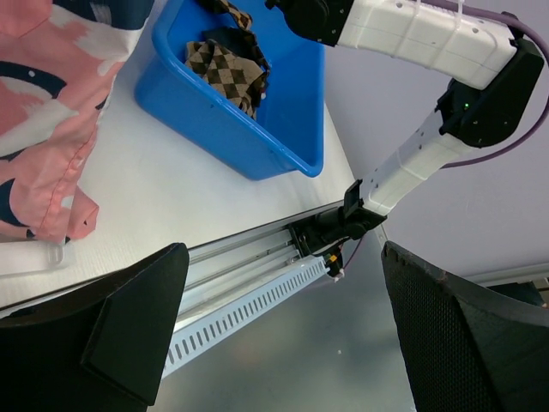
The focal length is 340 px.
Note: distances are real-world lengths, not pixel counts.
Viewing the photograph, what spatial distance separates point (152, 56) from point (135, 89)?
0.076 meters

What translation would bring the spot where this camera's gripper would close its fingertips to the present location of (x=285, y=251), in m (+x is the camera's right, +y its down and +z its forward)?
(0.010, 0.063, 0.458)

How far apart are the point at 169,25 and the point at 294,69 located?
0.378 m

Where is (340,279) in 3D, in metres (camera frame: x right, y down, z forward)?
(0.132, 0.154, 0.711)

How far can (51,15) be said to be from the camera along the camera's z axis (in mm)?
179

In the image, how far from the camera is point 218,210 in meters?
0.520

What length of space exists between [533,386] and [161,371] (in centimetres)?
11.0

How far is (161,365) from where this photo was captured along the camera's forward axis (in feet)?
0.392

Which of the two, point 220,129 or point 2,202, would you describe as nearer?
point 2,202

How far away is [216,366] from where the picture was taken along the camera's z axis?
43.1cm

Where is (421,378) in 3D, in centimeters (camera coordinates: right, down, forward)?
(4.5, 5.4, 10.5)

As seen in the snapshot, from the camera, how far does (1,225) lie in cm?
26.9

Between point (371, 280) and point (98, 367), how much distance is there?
78.6cm

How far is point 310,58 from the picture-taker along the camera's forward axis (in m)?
0.700

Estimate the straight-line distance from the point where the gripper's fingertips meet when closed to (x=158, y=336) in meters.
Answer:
0.060

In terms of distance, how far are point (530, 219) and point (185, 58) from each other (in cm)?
78.0

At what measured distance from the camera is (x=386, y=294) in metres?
0.846

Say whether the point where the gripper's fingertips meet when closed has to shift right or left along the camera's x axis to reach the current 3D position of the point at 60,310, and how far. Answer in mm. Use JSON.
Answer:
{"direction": "left", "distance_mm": 50}

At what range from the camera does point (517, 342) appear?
0.061 meters

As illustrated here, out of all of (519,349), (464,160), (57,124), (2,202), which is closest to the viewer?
(519,349)

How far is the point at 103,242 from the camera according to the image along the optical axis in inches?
14.85

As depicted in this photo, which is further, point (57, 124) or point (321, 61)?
point (321, 61)

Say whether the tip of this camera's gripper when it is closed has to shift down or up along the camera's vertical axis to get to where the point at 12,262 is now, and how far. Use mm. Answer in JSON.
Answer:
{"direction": "down", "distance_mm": 30}

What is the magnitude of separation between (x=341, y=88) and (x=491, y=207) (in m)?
0.492

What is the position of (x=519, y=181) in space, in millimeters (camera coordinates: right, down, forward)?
(527, -55, 727)

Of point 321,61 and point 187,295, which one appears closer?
point 187,295

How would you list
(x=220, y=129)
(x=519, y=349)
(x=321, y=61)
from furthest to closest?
(x=321, y=61) → (x=220, y=129) → (x=519, y=349)
